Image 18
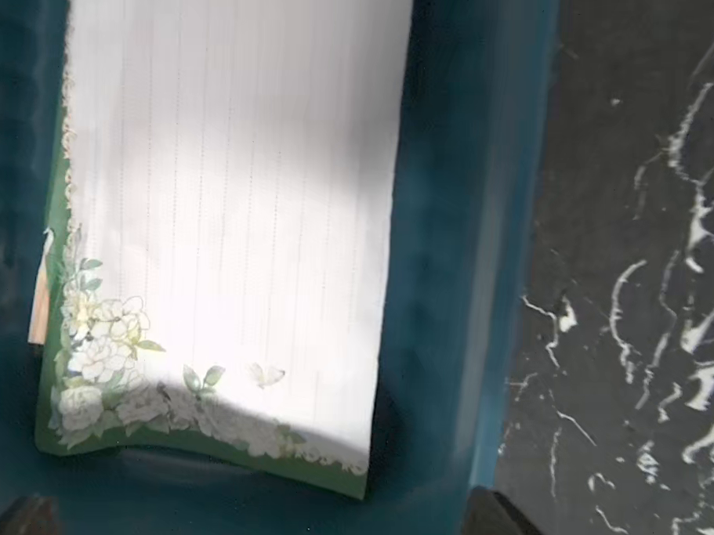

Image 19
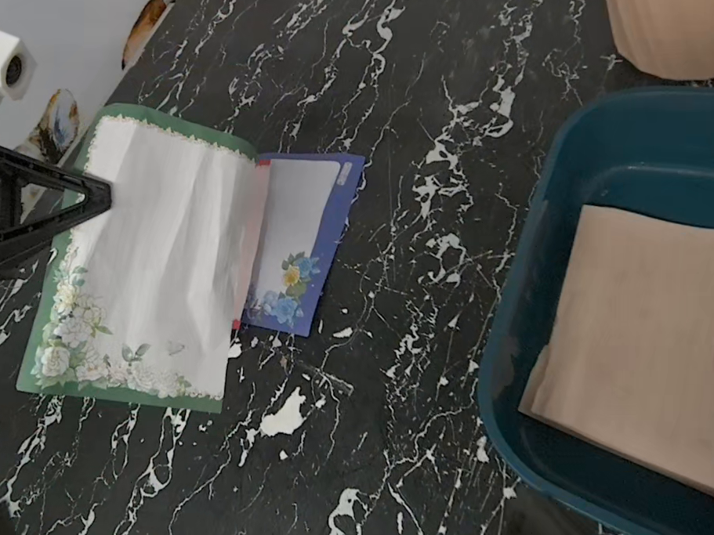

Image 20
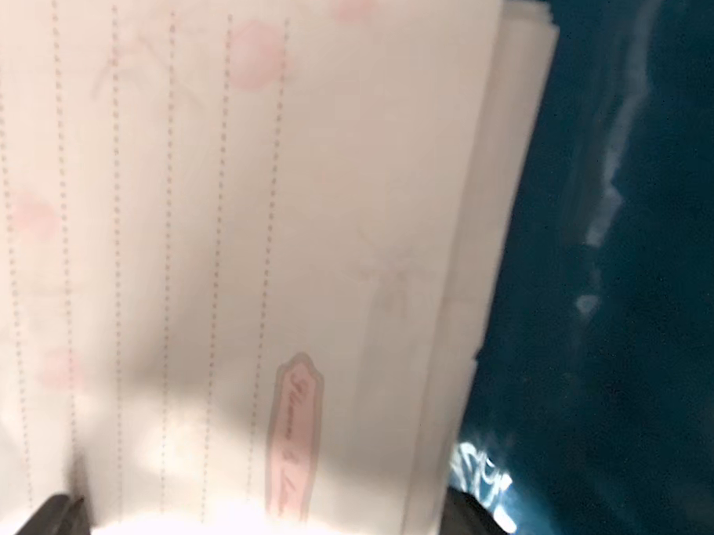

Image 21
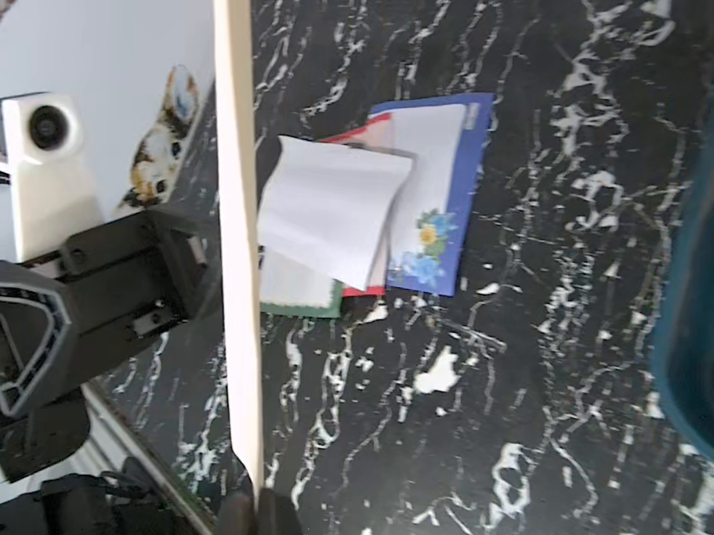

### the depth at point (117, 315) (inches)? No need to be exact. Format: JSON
{"answer_in": 11}

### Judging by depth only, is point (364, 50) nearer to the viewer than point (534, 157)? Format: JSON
{"answer": false}

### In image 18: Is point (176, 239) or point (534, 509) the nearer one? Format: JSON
{"answer": "point (176, 239)"}

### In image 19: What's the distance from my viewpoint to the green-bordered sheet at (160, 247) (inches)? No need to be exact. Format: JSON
{"answer_in": 12}

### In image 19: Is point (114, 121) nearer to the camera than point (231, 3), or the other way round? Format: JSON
{"answer": "point (114, 121)"}

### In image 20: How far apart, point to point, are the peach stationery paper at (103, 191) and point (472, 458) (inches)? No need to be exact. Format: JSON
{"answer_in": 3}

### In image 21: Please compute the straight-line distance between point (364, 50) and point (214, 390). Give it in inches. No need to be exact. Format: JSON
{"answer_in": 15}

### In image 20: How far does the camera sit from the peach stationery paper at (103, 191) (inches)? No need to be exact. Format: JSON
{"answer_in": 3}

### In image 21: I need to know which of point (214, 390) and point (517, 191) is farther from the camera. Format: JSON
{"answer": "point (214, 390)"}

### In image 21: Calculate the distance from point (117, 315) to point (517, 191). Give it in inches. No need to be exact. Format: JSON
{"answer_in": 12}

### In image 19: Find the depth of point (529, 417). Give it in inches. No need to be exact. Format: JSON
{"answer_in": 14}

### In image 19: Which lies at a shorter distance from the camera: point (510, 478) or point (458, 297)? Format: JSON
{"answer": "point (510, 478)"}

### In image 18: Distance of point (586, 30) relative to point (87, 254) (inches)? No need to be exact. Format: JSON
{"answer_in": 7}

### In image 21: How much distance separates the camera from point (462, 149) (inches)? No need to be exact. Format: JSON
{"answer_in": 19}

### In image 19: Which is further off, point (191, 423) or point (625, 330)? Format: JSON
{"answer": "point (191, 423)"}

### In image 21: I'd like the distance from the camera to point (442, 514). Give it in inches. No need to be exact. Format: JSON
{"answer_in": 16}

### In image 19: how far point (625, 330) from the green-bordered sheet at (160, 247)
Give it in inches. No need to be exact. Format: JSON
{"answer_in": 11}

